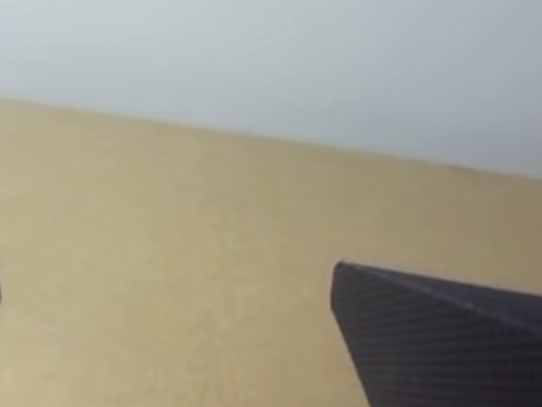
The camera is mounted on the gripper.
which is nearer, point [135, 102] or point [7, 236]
point [7, 236]
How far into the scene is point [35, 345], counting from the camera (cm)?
24.1 cm
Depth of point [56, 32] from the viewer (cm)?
61.1 cm
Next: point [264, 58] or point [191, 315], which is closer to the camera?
point [191, 315]
